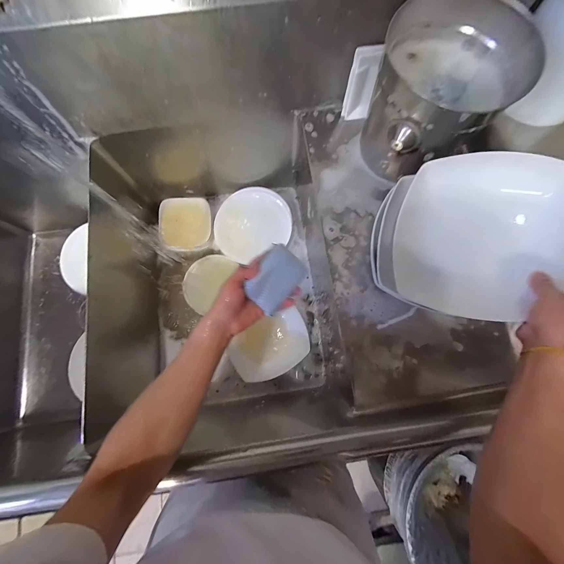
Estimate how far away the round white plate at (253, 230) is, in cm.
75.7
